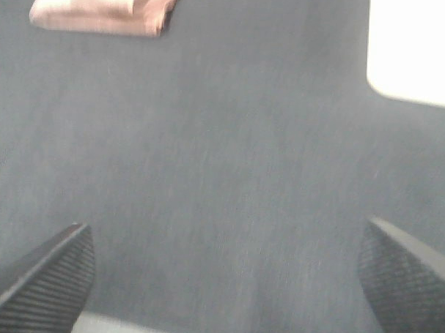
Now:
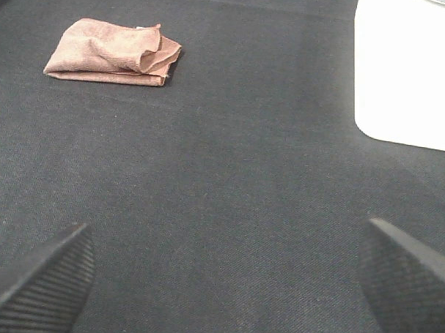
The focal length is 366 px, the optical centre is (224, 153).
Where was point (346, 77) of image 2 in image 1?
[360, 21]
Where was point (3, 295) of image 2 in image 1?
on the gripper
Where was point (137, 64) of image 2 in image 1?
[129, 11]
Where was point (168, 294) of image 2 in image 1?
[167, 259]
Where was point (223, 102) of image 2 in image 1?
[225, 52]
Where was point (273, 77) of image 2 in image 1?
[280, 23]
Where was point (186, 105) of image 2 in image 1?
[184, 56]
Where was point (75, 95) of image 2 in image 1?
[64, 45]
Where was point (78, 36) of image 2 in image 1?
out of view
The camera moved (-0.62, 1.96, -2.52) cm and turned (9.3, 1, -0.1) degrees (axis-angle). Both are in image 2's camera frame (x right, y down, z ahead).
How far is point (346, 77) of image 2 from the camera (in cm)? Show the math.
Same point in image 1: (360, 21)
Lens distortion: small
Corrected for the turn = (360, 21) rotated by (-9.3, -1, 0.1) degrees = (347, 86)
Shift in y = 86 − 77 = 9 px, too small to triangulate
Estimated depth ≈ 54.4 cm
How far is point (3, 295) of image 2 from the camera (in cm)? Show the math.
Same point in image 1: it moves with the camera, so can't triangulate
Estimated depth ≈ 7.7 cm
